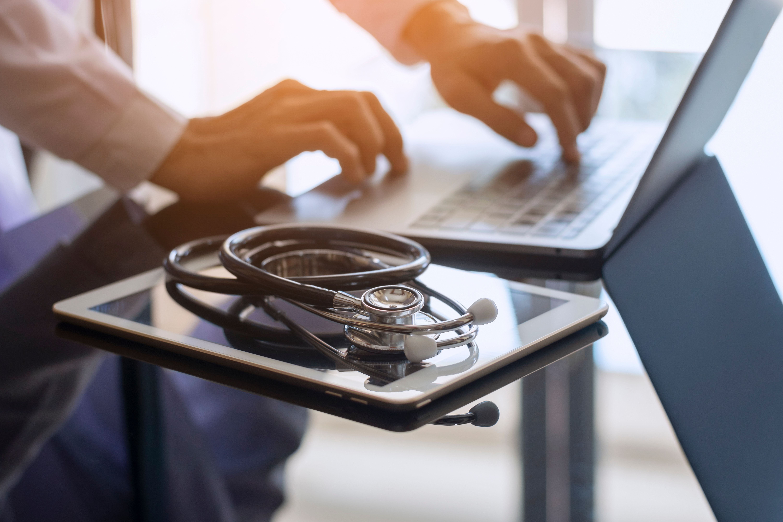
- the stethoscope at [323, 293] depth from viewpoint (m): 0.488
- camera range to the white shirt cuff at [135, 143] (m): 0.840
